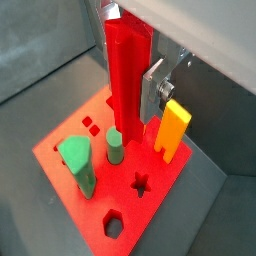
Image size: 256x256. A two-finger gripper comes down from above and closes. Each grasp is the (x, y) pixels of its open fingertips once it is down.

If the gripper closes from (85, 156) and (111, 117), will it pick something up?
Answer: No

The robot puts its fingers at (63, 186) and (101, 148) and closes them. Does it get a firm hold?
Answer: Yes

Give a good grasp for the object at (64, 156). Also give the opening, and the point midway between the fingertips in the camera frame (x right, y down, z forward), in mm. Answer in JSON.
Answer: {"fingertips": [[58, 176], [100, 152]], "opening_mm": 62, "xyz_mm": [-64, 38, 222]}

